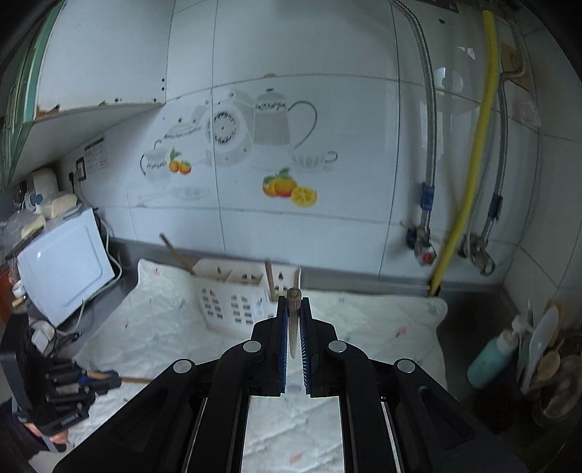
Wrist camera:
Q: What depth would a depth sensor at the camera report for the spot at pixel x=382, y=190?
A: about 13.6 inches
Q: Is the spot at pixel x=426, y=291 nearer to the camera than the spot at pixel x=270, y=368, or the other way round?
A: the spot at pixel x=270, y=368
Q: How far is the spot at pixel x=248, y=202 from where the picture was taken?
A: about 16.5 inches
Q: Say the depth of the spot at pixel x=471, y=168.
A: about 9.4 inches
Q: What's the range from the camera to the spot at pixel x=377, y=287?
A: about 15.9 inches
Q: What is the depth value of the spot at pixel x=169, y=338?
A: about 15.7 inches
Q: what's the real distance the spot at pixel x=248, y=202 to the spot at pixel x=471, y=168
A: about 15.7 inches
